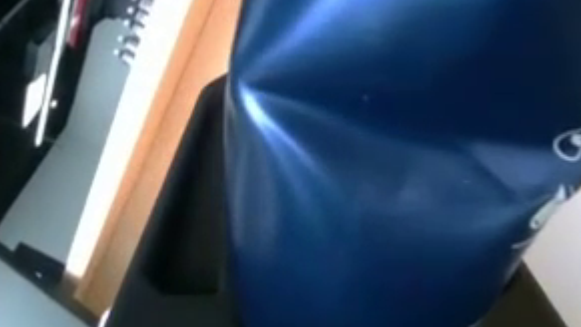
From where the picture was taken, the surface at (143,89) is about 0.409 m away.
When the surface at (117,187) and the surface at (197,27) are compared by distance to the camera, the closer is the surface at (197,27).
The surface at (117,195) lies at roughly 0.512 m from the camera.
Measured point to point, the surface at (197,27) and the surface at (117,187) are 0.174 m apart.
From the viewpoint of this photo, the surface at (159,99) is 0.421 m away.
